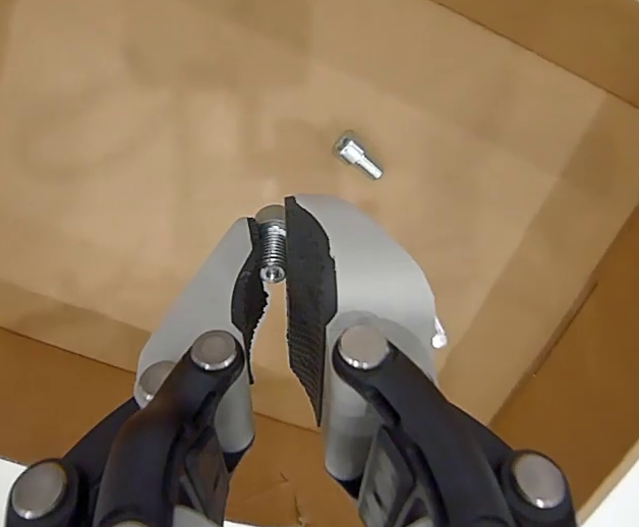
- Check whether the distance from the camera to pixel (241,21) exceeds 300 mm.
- no
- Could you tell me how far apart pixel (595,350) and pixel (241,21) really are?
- 199 mm
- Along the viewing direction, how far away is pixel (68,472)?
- 73 mm
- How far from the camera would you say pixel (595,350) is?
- 211 mm
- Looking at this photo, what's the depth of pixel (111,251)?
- 212 mm
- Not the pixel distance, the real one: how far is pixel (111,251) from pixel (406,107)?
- 140 mm
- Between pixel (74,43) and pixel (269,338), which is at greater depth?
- pixel (269,338)
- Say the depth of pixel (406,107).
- 191 mm
